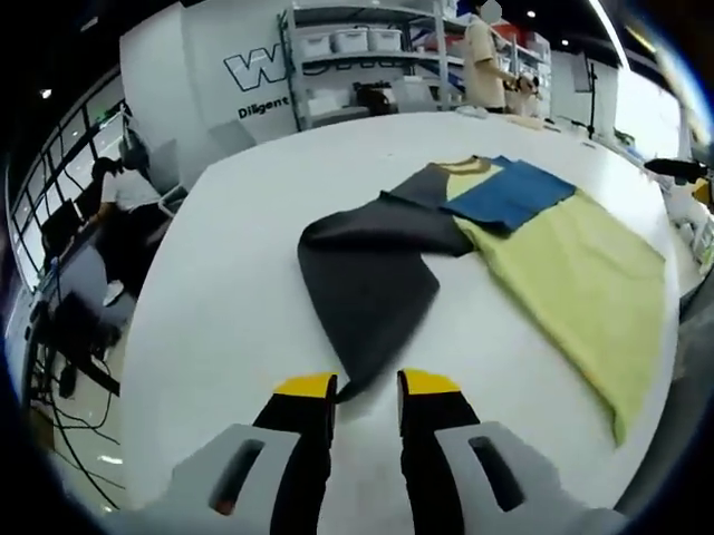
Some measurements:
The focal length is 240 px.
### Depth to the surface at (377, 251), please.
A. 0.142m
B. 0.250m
B. 0.250m

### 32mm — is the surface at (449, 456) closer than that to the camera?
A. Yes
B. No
B. No

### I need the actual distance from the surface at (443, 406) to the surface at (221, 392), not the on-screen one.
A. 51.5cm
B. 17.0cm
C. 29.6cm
B. 17.0cm

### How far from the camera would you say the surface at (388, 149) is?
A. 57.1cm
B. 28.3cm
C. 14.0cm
A. 57.1cm

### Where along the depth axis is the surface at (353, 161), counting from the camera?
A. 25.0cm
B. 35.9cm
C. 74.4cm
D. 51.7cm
D. 51.7cm

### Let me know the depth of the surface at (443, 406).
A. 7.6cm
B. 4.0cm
A. 7.6cm

